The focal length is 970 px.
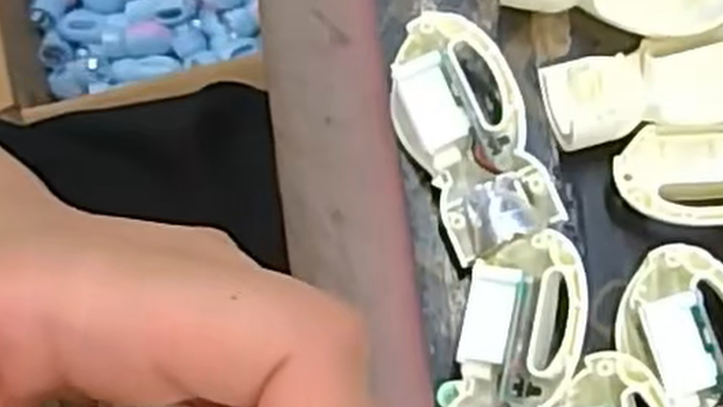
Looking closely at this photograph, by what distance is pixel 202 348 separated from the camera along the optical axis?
15.1cm

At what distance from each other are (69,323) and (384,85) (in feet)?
0.448

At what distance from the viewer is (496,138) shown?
0.837 feet

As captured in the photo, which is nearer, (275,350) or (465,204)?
(275,350)

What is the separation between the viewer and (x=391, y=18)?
0.928ft

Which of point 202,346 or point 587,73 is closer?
point 202,346

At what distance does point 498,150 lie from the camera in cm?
25.5

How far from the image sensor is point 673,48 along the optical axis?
265 mm

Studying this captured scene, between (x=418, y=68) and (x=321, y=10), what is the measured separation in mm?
37

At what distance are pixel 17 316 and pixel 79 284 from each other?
11 millimetres

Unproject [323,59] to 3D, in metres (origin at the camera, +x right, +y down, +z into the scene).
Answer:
(-0.010, -0.040, 0.270)

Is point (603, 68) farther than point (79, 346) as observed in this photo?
Yes

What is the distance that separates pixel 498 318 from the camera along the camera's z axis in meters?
0.239

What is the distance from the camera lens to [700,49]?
10.41 inches

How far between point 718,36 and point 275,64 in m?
0.123

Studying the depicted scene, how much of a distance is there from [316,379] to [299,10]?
0.484 ft

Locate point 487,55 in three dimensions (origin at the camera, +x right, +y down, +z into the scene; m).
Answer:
(0.034, -0.040, 0.259)

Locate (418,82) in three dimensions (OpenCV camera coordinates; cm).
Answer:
(1.5, -3.2, 25.3)

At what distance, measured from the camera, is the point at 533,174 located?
0.252m

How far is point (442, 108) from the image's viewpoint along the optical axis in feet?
0.826

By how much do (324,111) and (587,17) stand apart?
0.262 ft
